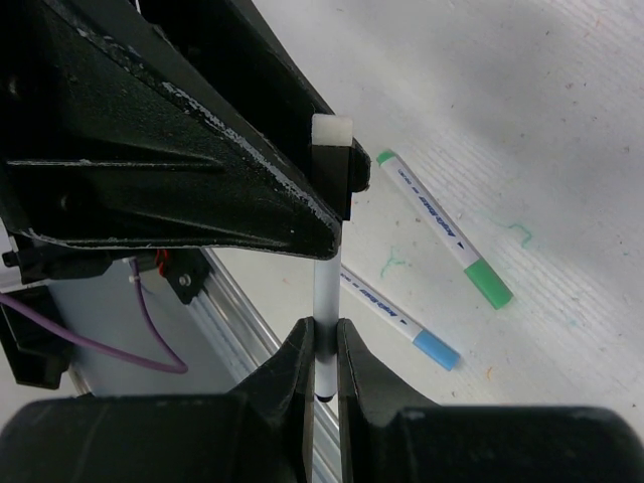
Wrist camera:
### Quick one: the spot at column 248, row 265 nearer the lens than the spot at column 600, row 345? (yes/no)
No

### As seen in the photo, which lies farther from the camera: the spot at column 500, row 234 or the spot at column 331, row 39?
The spot at column 331, row 39

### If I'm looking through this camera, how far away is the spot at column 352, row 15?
Approx. 0.265 meters

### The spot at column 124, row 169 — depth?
Approx. 0.099 meters

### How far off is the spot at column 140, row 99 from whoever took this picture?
Approx. 0.088 meters

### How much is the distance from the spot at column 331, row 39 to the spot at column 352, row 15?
Approx. 0.022 meters

